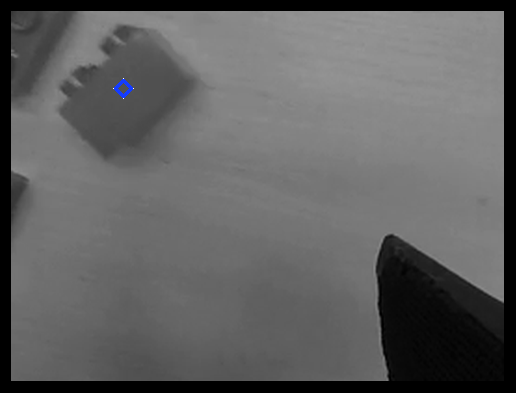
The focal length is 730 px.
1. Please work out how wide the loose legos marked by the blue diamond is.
approximately 0.02 m
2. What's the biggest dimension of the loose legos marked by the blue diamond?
approximately 0.03 m
